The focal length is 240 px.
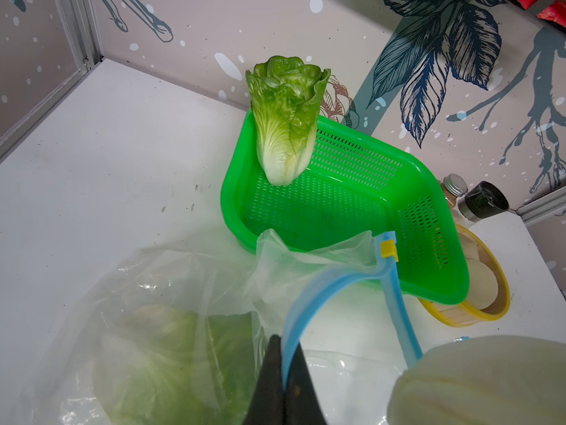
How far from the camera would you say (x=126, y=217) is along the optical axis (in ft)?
1.062

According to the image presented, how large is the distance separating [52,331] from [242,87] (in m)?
0.495

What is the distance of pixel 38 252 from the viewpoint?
272 mm

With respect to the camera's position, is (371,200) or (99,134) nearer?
(99,134)

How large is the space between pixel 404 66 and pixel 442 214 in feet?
0.963

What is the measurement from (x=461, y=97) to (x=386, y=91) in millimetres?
167

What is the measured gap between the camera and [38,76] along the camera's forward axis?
39.6 cm

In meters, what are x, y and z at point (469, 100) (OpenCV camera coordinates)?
(0.416, -0.235, 0.531)

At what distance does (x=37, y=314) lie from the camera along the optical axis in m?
0.247

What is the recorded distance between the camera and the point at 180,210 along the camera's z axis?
356 millimetres

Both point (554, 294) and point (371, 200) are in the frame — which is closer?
point (371, 200)

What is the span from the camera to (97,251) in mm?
293

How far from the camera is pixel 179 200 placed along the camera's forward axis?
362mm

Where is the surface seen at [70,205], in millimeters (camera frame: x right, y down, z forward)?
(-277, -8, 307)

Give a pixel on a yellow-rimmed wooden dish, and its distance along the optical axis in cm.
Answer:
(503, 301), 41.1 cm

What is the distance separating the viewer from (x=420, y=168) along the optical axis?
463mm

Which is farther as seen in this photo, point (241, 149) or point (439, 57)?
point (439, 57)

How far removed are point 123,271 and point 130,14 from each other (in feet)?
1.467
